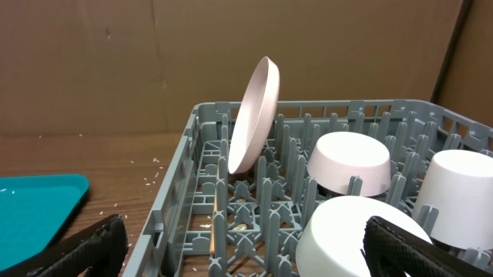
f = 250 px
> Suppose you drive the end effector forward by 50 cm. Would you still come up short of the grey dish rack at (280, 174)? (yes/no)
No
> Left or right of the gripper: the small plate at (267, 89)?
Right
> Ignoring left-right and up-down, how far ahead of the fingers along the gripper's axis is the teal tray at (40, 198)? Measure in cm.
~24.1 cm
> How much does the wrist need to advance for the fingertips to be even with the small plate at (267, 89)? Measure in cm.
~22.8 cm
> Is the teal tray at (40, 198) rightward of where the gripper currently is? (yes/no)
No
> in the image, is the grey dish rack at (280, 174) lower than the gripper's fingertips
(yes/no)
No
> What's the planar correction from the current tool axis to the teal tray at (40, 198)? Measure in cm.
32.4 cm to the left and 17.9 cm down
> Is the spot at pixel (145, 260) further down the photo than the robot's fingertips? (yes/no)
Yes
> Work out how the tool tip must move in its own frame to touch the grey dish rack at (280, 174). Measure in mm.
61 mm to the right, 174 mm down and 308 mm forward
